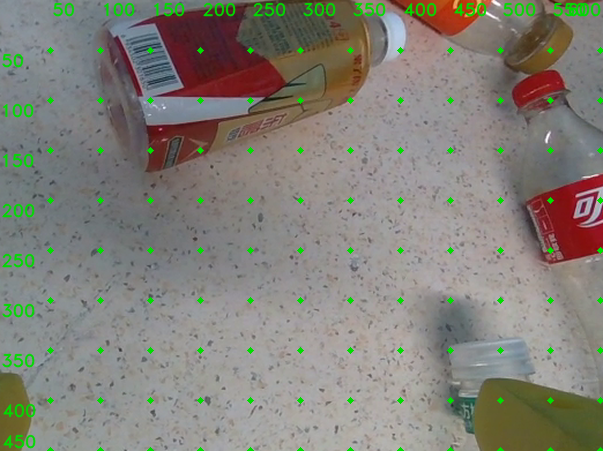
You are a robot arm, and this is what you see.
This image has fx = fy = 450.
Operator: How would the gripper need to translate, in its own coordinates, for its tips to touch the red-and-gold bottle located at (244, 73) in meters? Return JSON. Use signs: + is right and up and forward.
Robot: {"right_m": -0.004, "up_m": 0.044, "forward_m": 0.159}
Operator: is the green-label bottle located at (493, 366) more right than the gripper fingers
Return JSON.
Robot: {"result": true}
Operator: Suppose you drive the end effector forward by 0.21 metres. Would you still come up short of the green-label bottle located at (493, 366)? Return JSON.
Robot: {"result": false}
